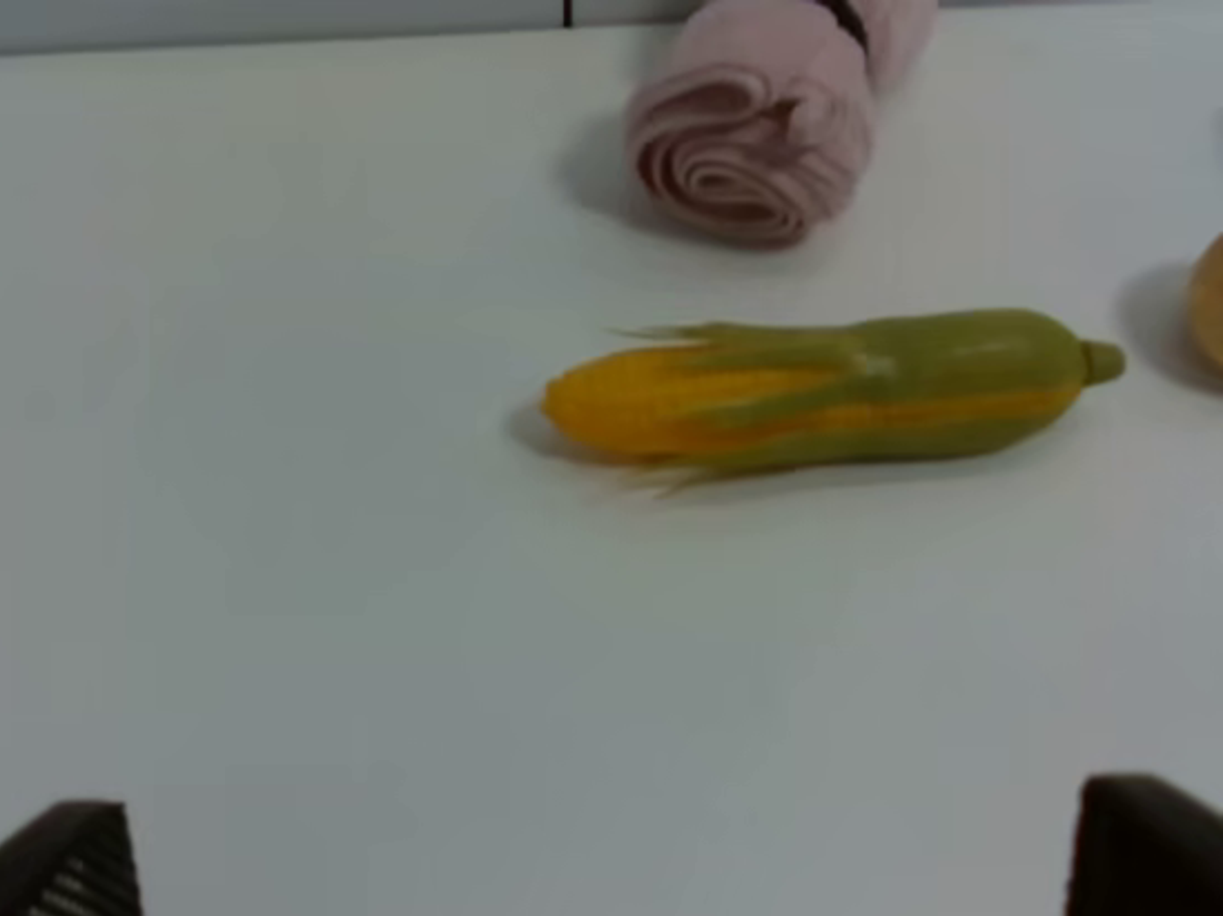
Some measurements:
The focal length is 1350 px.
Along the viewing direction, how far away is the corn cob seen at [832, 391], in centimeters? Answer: approximately 43.5 cm
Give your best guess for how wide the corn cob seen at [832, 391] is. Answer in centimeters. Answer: approximately 4.6 cm
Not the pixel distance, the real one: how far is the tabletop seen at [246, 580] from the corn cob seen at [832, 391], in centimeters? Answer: approximately 19.6 cm
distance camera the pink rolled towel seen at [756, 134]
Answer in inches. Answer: approximately 18.9 in
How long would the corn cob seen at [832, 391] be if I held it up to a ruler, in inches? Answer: approximately 7.8 in
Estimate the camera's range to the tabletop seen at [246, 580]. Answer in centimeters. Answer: approximately 42.9 cm
